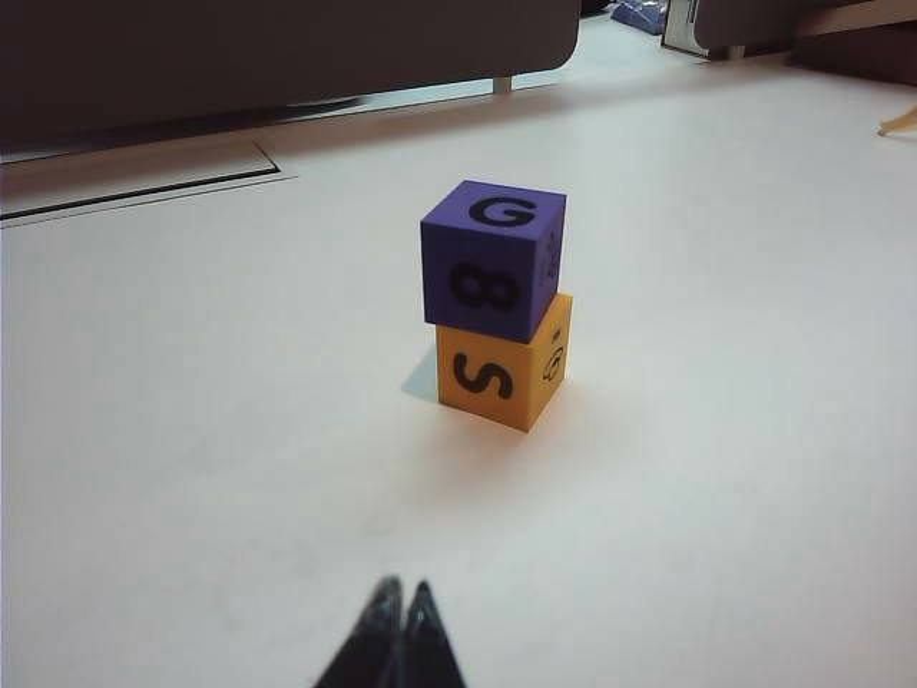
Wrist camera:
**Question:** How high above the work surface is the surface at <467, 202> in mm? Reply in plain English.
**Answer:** It's 101 mm up.

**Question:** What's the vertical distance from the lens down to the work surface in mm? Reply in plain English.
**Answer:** It's 217 mm up.

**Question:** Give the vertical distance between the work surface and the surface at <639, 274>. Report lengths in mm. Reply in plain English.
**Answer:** It's 0 mm up.

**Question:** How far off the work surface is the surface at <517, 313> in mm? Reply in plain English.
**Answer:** Its height is 66 mm.

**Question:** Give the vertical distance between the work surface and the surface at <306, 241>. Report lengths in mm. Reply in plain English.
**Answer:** Its height is 0 mm.

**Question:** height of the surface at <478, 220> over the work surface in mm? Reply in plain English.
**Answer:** It's 101 mm up.

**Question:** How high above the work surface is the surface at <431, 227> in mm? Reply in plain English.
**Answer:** It's 99 mm up.

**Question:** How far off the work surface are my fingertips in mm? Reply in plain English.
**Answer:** I'd estimate 131 mm.

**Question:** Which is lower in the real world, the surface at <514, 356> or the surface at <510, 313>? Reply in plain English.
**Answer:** The surface at <514, 356> is lower.

